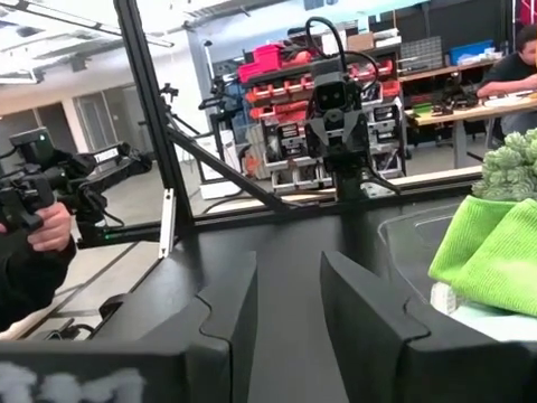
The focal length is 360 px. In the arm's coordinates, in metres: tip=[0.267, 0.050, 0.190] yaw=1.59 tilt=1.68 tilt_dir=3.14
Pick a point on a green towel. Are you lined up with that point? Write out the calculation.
Green towel: at (521, 259)
Going straight down, the gripper lands: below the picture
Error right in the picture ≈ 0.170 m
Error up in the picture ≈ 0.146 m
Picture right, in the arm's axes = (cos(yaw), sin(yaw)) = (cos(1.59), sin(1.59)) = (-0.019, 1.000)
Picture up, in the arm's axes = (-sin(yaw), cos(yaw)) = (-1.000, -0.019)
Move = error right × picture right + error up × picture up = 0.170 × (-0.019, 1.000) + 0.146 × (-1.000, -0.019) = (-0.149, 0.167) m
Target = tip + move = (0.267, 0.050) + (-0.149, 0.167) = (0.118, 0.217) m
Distance to move = √((-0.149)² + 0.167²) = 0.224 m
Lined up (within 0.02 m)? 0.224 ≥ 0.02, so no
